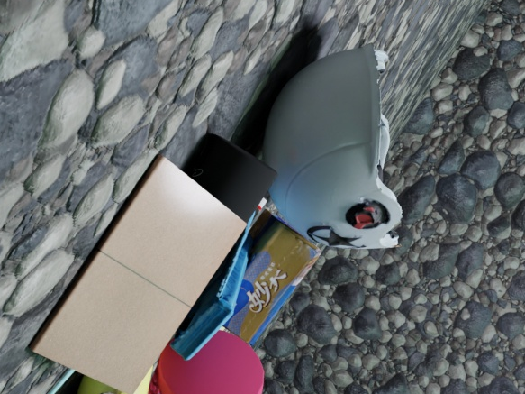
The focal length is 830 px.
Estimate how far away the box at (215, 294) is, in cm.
100.2
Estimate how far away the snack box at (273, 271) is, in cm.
114.9
